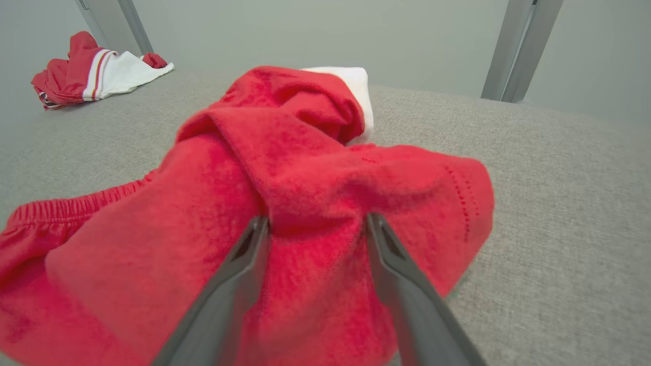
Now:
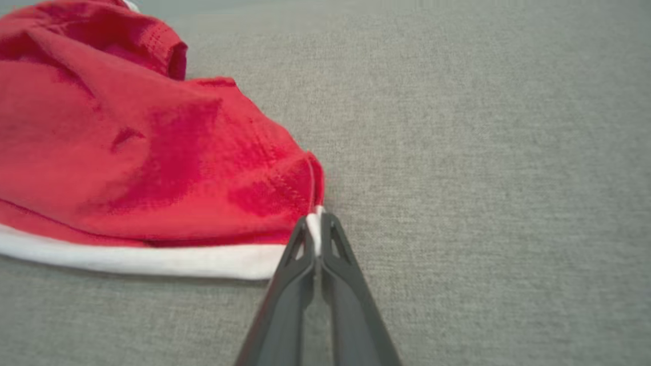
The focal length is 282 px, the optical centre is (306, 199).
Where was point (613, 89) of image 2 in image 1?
out of view
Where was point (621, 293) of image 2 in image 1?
out of view
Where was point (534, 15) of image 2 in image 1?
out of view
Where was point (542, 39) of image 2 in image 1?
out of view
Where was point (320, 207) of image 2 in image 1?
moved
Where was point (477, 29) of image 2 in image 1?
out of view
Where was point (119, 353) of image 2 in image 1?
out of view
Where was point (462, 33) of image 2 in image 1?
out of view
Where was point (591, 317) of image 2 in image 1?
out of view
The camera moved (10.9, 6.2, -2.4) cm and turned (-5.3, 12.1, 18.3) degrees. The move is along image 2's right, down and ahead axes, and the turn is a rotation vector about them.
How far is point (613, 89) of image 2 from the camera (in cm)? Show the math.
Same point in image 1: out of view, so can't triangulate
Estimated depth ≈ 14.0 cm
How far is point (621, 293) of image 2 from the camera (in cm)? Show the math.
Same point in image 1: out of view, so can't triangulate
Estimated depth ≈ 8.7 cm
